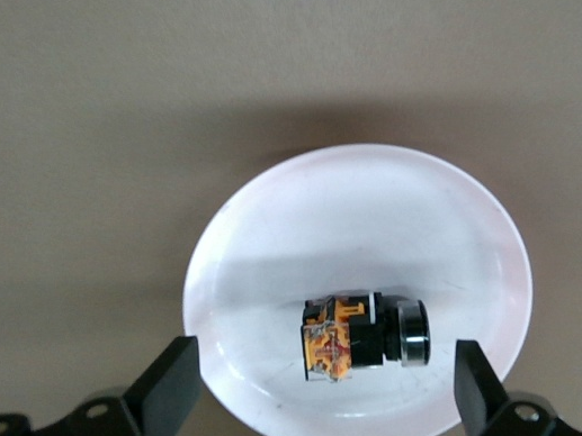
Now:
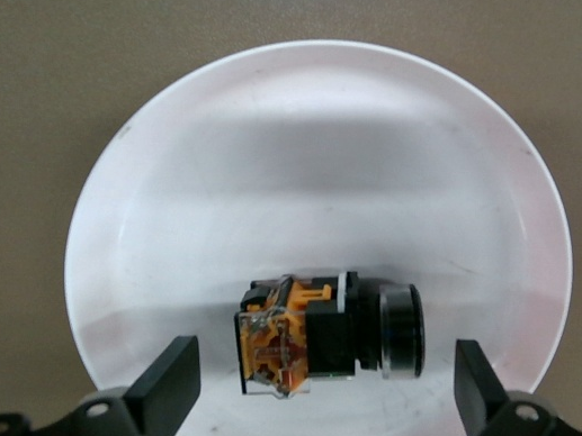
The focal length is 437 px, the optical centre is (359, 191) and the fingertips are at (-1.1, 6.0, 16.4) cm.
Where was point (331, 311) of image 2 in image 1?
[366, 323]
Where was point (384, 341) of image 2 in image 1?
[402, 341]
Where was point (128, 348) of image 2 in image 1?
[221, 350]
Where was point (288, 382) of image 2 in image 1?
[337, 371]
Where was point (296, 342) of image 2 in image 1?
[342, 344]
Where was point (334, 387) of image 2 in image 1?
[368, 373]
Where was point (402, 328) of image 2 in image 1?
[415, 332]
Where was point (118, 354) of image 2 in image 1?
[215, 354]
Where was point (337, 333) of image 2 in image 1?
[370, 337]
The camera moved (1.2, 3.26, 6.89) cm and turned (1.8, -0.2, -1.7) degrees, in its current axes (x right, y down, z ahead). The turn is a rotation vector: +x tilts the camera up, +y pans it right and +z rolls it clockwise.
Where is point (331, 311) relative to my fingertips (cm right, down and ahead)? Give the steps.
In image 1: (366, 323)
Lens distortion: small
Without the rotation = (366, 323) rotated by (-1.8, 0.2, 1.7) degrees = (363, 338)
Shift in x = 363 - 331 = 32 px
Pixels from centre = 363 - 359 = 4 px
Depth = (focal length * move right - pixels from centre * move ahead) / shift = (437 * 1.2 - 4 * 6.89) / 32 = (524.4 - 27.56) / 32 = 496.84 / 32 = 15.5 cm
Right of the camera = (x - centre x) * depth / focal length = (331 - 359) * 15.5 / 437 = -1.0 cm
Down from the camera = (y - centre y) * depth / focal length = (311 - 191) * 15.5 / 437 = 4.3 cm
From the fingertips = (right, down, depth) - fingertips = (-1.0, 4.3, 15.5) - (-1.1, 6.0, 16.4) = (0.1, -1.7, -0.9) cm
Between the fingers? maybe
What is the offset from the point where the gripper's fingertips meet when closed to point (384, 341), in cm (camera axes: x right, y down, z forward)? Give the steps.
In image 1: (402, 341)
Lens distortion: small
Without the rotation = (402, 341) rotated by (-1.8, 0.2, 1.7) degrees = (399, 358)
Shift in y = 358 - 341 = 17 px
Pixels from centre = 358 - 191 = 167 px
Depth = (focal length * move down - pixels from centre * move ahead) / shift = (437 * 3.26 - 167 * 6.89) / 17 = (1424.62 - 1150.63) / 17 = 273.99 / 17 = 16.1 cm
Right of the camera = (x - centre x) * depth / focal length = (384 - 359) * 16.1 / 437 = 0.9 cm
Down from the camera = (y - centre y) * depth / focal length = (341 - 191) * 16.1 / 437 = 5.5 cm
From the fingertips = (right, down, depth) - fingertips = (0.9, 5.5, 16.1) - (-1.1, 6.0, 16.4) = (2.0, -0.5, -0.3) cm
Between the fingers? yes
